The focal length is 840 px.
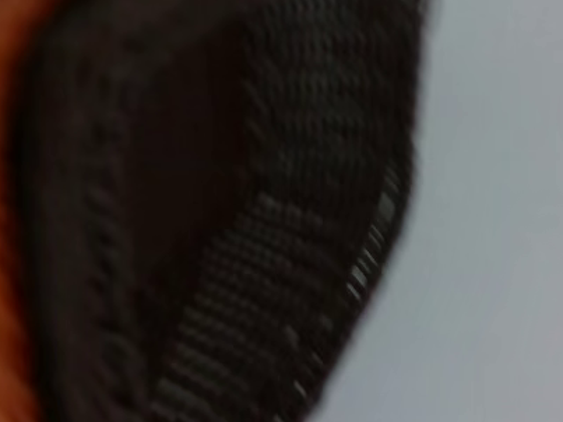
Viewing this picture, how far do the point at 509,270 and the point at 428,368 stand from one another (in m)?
0.108

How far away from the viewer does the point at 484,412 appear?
743mm

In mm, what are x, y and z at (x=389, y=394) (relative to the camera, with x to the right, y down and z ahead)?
(92, 158, 746)

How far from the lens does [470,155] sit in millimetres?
707

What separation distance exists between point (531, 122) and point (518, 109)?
1.4cm

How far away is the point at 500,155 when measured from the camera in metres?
0.706

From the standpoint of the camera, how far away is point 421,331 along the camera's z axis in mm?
734

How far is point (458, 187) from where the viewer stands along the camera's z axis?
71.2 centimetres

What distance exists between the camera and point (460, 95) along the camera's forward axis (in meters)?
0.700

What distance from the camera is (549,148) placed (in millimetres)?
703

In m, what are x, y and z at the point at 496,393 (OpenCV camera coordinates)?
(0.181, 0.153, 0.739)

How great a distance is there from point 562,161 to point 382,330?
205 millimetres

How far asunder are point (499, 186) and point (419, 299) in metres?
0.116

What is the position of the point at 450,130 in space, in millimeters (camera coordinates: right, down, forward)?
(139, -67, 705)

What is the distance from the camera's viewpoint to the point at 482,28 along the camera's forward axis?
27.19 inches

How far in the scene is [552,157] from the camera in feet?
2.309
